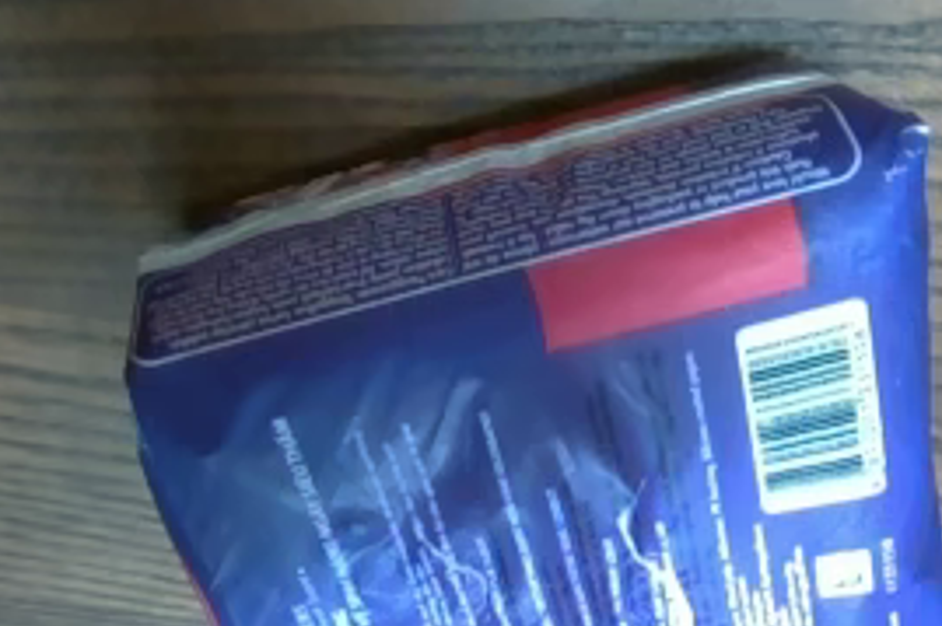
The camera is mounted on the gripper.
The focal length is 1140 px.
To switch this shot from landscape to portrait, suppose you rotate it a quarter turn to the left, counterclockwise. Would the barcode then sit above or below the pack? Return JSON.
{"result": "above"}
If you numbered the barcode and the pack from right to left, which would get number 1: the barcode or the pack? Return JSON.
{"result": "the barcode"}
